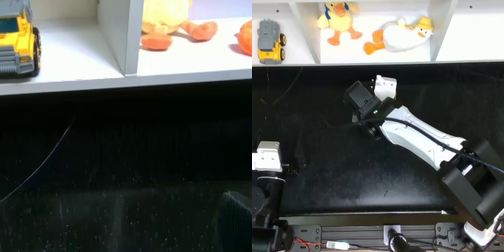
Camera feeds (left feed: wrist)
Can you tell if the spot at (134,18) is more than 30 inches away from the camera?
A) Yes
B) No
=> B)
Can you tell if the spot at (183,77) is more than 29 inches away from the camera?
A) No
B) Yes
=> A)
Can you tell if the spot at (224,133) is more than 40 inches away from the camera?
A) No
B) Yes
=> A)
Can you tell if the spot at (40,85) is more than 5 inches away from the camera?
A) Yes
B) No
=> A)
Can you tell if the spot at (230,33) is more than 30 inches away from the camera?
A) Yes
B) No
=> B)
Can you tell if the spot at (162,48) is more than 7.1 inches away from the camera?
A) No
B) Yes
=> B)
